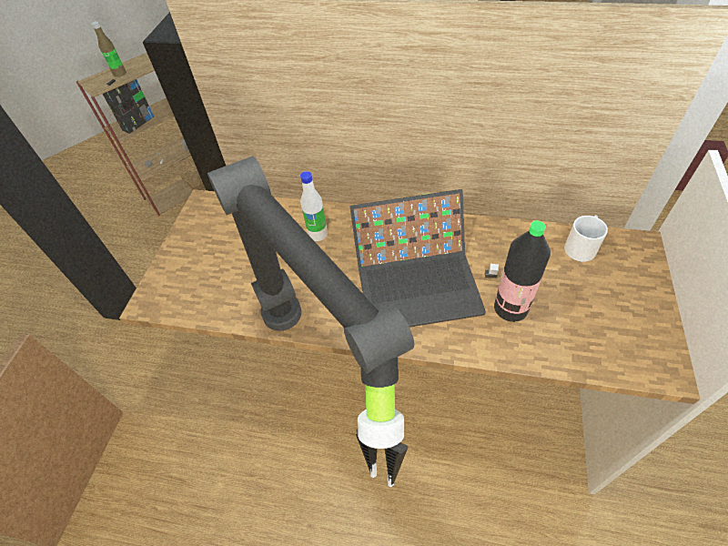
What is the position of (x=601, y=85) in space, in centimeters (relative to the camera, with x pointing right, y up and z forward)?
(65.7, 52.0, 133.7)

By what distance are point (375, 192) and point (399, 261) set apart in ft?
1.78

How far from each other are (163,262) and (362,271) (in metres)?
0.59

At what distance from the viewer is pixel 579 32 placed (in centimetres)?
124.0

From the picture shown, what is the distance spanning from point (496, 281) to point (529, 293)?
18.1 centimetres

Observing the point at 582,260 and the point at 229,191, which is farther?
the point at 582,260

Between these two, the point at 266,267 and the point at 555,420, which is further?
the point at 555,420

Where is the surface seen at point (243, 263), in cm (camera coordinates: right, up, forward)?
(-35.1, 2.8, 140.7)

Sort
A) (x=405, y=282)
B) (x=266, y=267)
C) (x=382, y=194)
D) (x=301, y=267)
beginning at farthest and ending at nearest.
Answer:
1. (x=382, y=194)
2. (x=405, y=282)
3. (x=266, y=267)
4. (x=301, y=267)

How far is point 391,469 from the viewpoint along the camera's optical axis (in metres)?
0.79

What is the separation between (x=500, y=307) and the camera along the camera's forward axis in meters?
1.22

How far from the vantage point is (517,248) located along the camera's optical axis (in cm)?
105.8

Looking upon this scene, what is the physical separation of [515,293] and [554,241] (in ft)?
1.11

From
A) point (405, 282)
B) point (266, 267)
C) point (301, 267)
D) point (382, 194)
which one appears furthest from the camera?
point (382, 194)

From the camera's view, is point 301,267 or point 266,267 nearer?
point 301,267

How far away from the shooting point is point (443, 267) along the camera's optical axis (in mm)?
1336

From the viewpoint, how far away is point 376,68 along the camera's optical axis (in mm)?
1423

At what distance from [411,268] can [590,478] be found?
1078 millimetres

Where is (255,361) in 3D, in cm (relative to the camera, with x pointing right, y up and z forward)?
(-47.9, -39.1, 212.7)

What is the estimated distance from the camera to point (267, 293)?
1.15 meters

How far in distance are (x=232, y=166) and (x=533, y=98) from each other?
0.97m

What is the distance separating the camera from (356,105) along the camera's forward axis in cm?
153.4

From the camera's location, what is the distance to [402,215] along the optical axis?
1.30 meters
